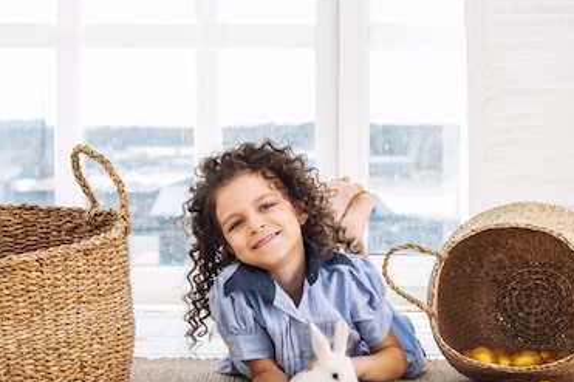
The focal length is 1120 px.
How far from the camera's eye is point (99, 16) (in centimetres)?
361

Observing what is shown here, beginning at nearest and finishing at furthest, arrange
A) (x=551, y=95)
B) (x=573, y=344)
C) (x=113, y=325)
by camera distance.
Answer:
(x=113, y=325), (x=573, y=344), (x=551, y=95)

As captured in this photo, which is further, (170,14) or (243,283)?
(170,14)

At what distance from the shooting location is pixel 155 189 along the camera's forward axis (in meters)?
3.64

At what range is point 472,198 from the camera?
3324mm

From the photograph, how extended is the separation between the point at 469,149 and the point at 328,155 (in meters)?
0.48

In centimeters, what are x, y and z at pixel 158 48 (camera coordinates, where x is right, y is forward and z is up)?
(-41, 359, 45)

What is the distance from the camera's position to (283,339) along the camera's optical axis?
84.6 inches

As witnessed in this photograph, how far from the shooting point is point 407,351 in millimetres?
2369

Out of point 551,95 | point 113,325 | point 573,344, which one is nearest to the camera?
point 113,325

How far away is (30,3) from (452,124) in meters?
1.41

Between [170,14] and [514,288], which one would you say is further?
[170,14]

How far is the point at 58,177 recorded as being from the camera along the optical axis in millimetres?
3557

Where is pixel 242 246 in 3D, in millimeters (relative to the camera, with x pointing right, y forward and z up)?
(-85, 2120, -105)

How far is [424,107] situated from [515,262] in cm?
113

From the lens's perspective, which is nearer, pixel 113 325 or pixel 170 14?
pixel 113 325

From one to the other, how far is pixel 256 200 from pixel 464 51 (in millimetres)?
1431

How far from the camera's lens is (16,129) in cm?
362

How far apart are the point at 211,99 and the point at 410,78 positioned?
641 mm

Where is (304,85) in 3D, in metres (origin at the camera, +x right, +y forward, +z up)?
(0.05, 3.61, 0.34)

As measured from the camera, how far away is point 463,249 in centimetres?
258

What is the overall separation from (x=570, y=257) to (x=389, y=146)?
1.21m

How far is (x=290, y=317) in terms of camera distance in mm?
2150
